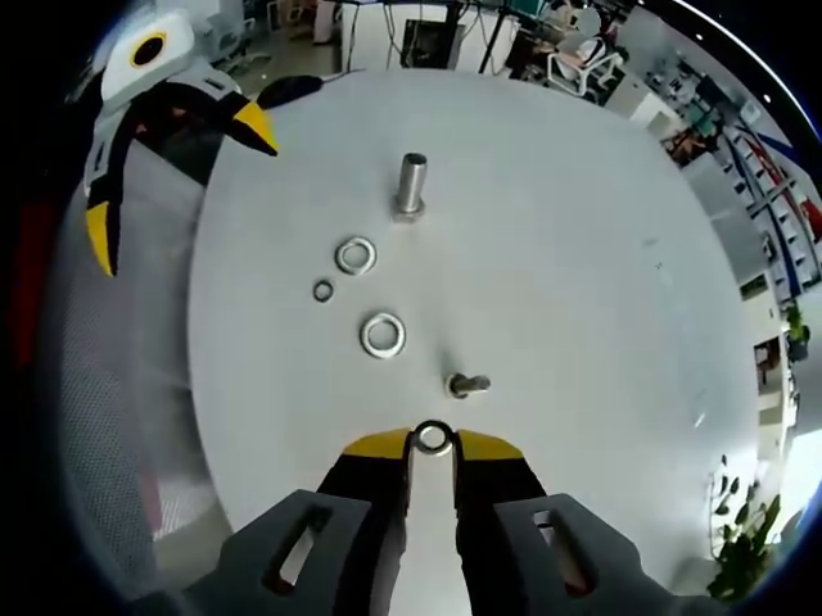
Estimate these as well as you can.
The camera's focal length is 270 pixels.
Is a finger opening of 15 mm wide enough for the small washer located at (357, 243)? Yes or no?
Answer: No.
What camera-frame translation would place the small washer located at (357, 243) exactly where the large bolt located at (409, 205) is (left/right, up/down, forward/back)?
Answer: Right by 44 mm, up by 32 mm and back by 1 mm.
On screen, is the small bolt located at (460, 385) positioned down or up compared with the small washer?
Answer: Down.
